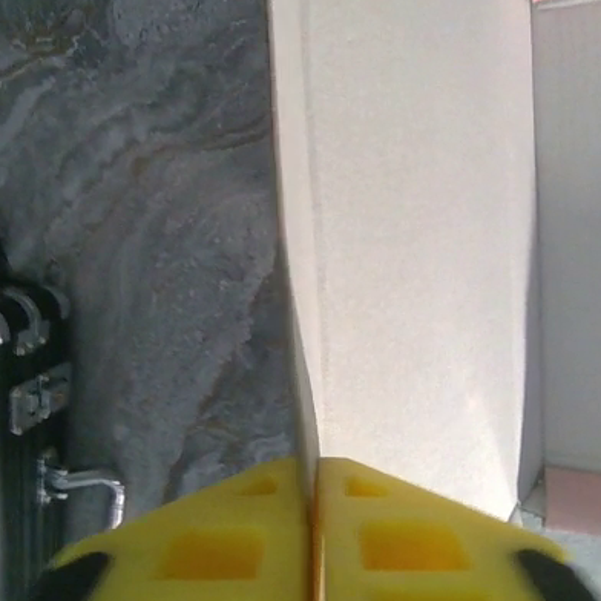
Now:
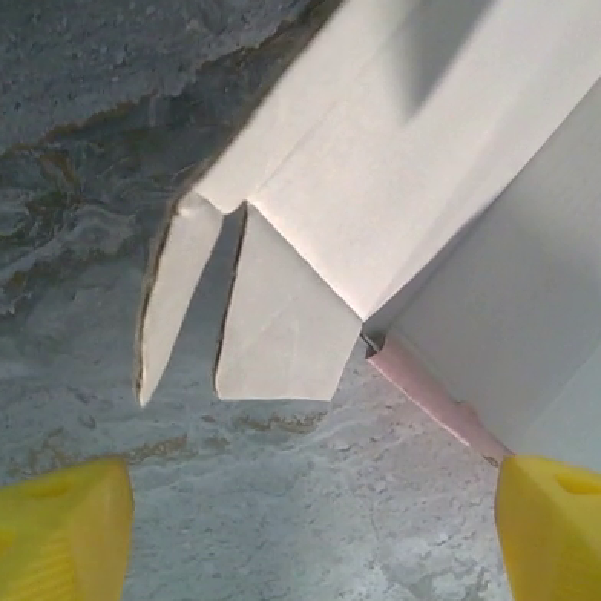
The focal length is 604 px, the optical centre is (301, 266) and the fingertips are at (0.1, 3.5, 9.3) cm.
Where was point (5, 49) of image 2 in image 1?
[137, 374]
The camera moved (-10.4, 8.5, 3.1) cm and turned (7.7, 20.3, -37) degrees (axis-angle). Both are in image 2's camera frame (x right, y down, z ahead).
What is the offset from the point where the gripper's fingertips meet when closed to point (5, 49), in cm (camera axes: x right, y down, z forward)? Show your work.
Same point in image 1: (137, 374)
Lens distortion: small
Corrected for the turn = (137, 374) rotated by (-7.7, -20.3, 37) degrees = (-193, 258)
Shift in y = 258 - 49 = 209 px
Pixels from centre = 258 - 266 = -8 px
Depth = (focal length × move down - pixels from centre × move ahead) / shift = (604 × 8.5 - (-8) × 3.1) / 209 = (5134 - (-24.8)) / 209 = 5158.8 / 209 = 24.7 cm
Right of the camera ≈ -12.2 cm
Down from the camera ≈ -8.9 cm
From the fingertips = (right, down, depth) - fingertips = (-12.2, -8.9, 24.7) - (0.1, 3.5, 9.3) = (-12.3, -12.4, 15.4) cm
Between the fingers? no
